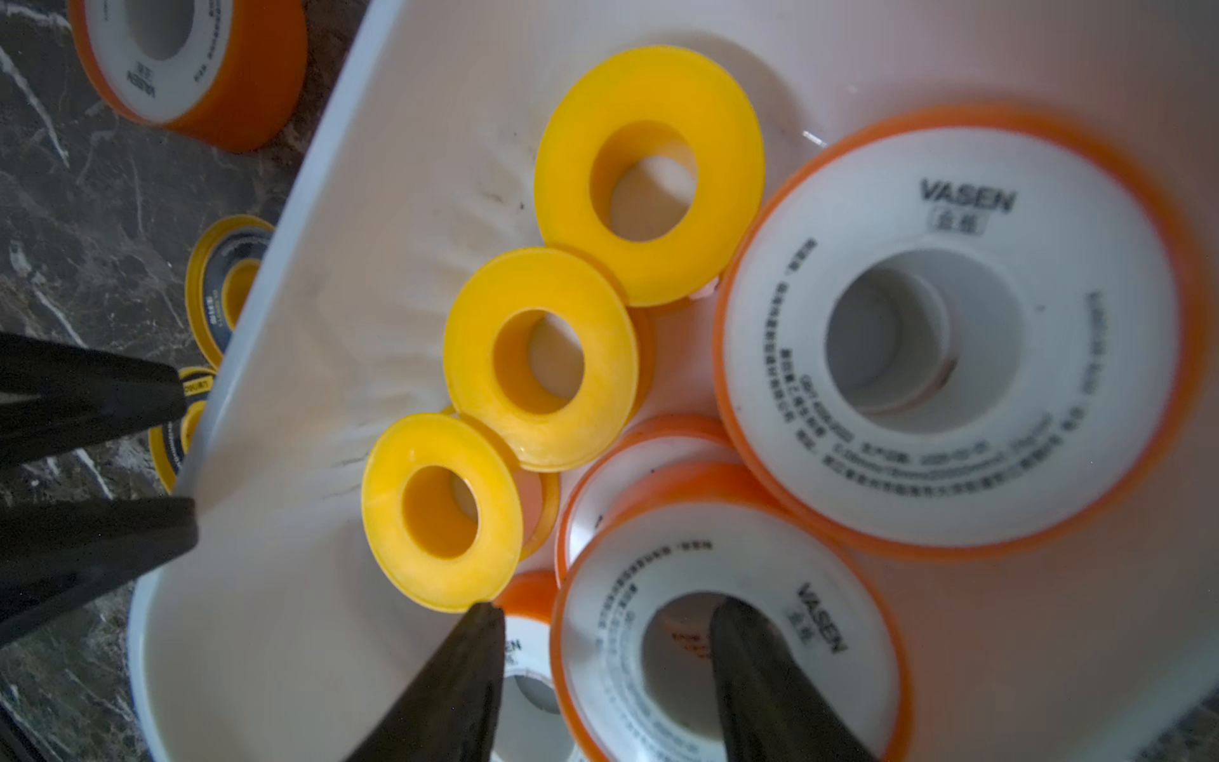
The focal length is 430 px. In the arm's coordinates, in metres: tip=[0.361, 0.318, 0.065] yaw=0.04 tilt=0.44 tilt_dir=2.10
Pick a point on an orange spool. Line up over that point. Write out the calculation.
Orange spool: at (658, 574)
Spot straight below the gripper: (610, 621)
Offset right in the image ≈ 0.010 m
Offset up in the image ≈ 0.012 m
Image right, in the arm's axes = (cos(yaw), sin(yaw)) = (cos(0.04), sin(0.04)) = (0.999, 0.040)
Image up, in the arm's axes = (-sin(yaw), cos(yaw)) = (-0.040, 0.999)
Move = offset right × image right + offset up × image up = 0.010 × (0.999, 0.040) + 0.012 × (-0.040, 0.999) = (0.010, 0.012) m
Goal = tip + move = (0.361, 0.318) + (0.010, 0.012) = (0.371, 0.330) m
Distance to move = √(0.010² + 0.012²) = 0.016 m
Lined up before moving (within 0.02 m)? 0.016 < 0.02, so yes
